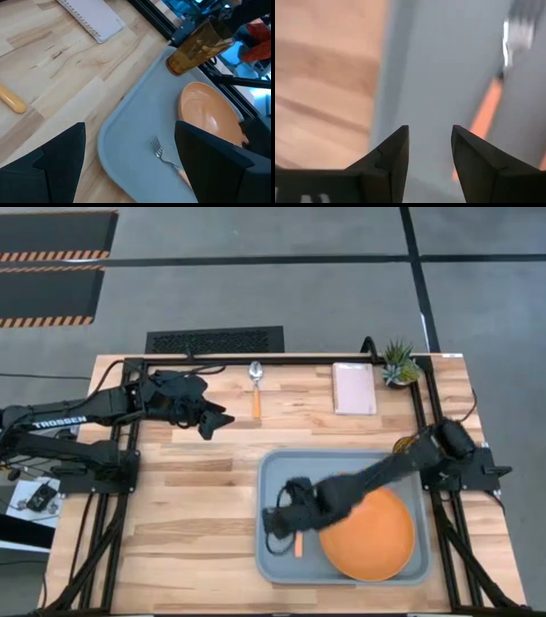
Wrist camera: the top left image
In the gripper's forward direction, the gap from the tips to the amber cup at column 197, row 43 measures 40 cm.
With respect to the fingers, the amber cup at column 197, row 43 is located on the right.
